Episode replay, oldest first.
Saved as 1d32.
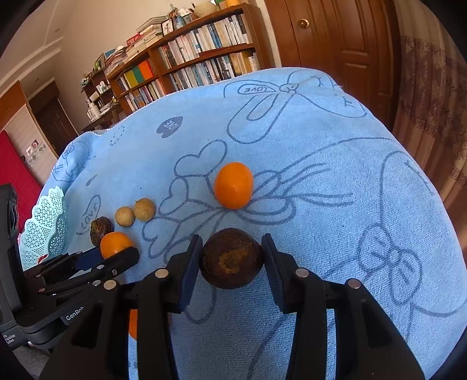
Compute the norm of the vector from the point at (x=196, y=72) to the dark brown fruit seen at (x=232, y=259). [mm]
1346 millimetres

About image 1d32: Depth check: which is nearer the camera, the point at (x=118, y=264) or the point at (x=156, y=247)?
The point at (x=118, y=264)

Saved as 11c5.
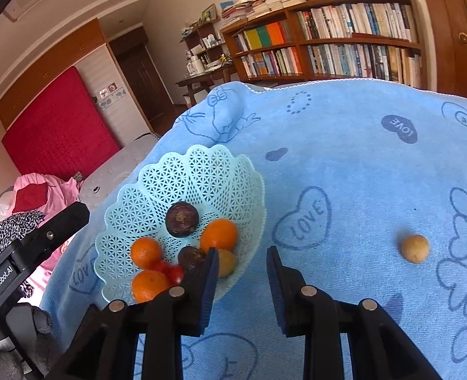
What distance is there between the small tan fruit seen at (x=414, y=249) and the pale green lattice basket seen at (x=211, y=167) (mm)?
243 millimetres

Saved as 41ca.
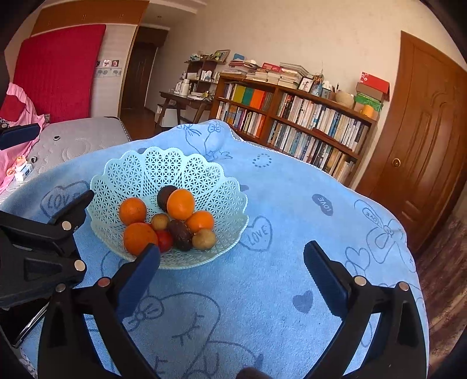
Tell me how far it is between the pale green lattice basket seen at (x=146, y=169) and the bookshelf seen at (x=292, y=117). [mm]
1324 millimetres

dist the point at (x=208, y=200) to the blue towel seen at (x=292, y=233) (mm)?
153 millimetres

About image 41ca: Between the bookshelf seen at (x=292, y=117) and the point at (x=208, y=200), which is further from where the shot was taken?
The bookshelf seen at (x=292, y=117)

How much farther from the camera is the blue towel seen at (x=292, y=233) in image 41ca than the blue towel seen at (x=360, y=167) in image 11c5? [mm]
80 millimetres

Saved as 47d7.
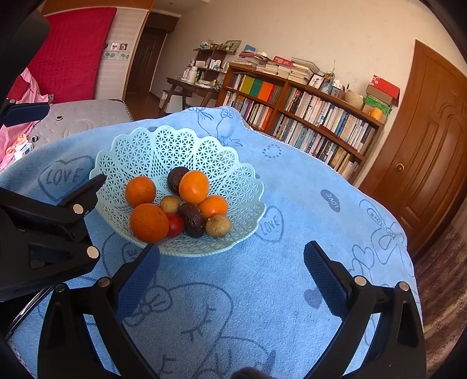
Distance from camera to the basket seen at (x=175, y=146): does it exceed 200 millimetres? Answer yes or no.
Yes

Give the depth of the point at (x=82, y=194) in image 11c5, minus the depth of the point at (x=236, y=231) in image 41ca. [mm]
1456 millimetres

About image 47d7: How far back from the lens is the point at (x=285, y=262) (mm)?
217 millimetres

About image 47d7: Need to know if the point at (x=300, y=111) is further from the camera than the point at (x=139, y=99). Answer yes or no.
No

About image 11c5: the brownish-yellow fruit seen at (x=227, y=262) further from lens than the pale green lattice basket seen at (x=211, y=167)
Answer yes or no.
No

